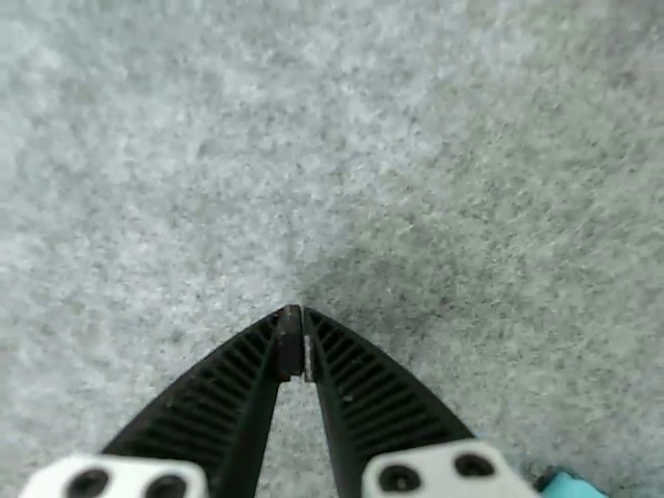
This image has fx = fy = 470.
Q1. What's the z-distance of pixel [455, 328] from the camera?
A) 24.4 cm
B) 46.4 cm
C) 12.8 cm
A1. C

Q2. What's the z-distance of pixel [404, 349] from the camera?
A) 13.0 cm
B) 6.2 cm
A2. A

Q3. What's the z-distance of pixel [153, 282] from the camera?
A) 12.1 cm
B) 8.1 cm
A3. A

